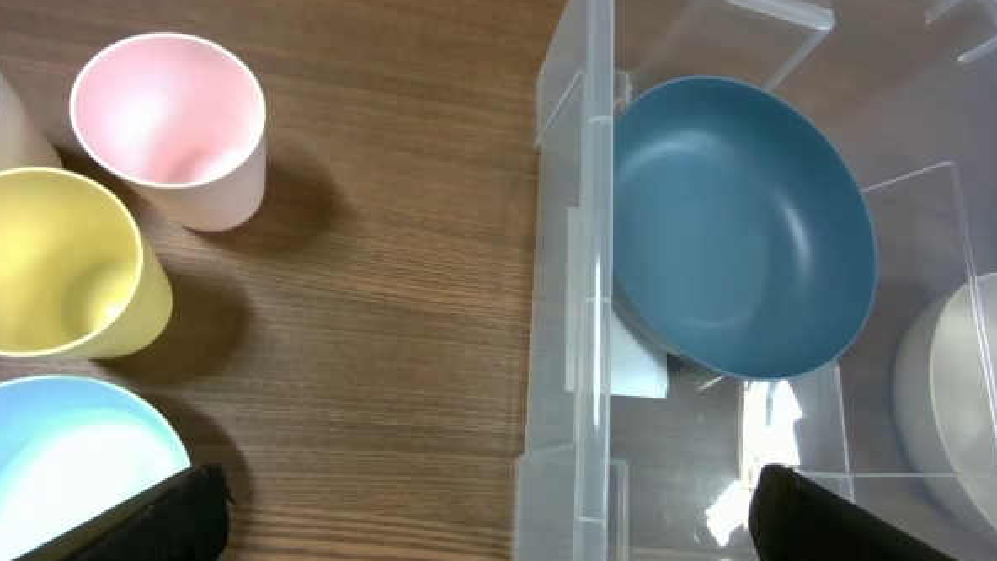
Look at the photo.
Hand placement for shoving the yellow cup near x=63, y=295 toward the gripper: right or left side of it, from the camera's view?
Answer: left
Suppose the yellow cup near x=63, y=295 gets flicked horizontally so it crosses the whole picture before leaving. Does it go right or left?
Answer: right
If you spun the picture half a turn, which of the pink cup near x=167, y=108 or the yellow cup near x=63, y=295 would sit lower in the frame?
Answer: the pink cup
